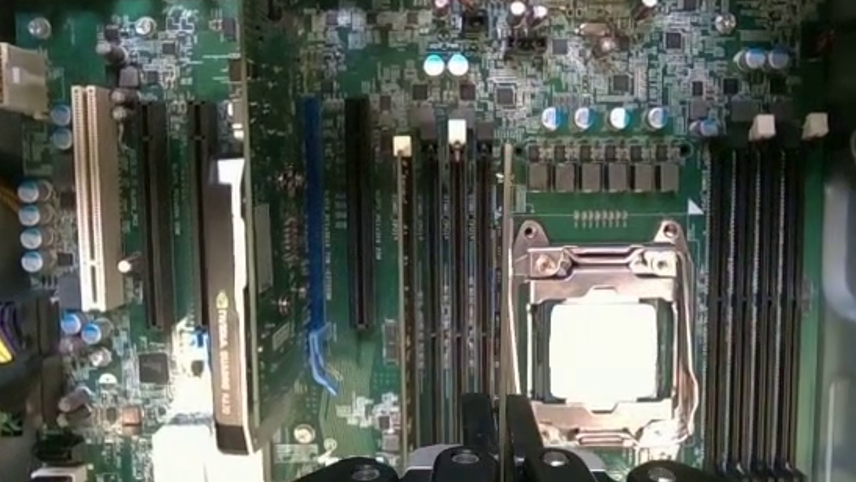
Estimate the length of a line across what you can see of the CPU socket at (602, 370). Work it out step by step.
Actual size: about 8.2 cm
Opposite edges: (602, 246), (602, 446)
Apparent size = 446 - 246 = 200 px
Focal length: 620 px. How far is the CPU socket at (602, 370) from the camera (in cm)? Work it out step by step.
Distance from the camera = focal length * actual size / apparent size = 620 * 8.2 / 200 = 25.4 cm
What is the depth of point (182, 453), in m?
0.244
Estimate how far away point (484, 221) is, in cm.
24.5
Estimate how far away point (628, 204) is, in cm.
24.7
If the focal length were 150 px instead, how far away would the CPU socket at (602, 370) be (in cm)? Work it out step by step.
Distance from the camera = focal length * actual size / apparent size = 150 * 8.2 / 200 = 6.2 cm
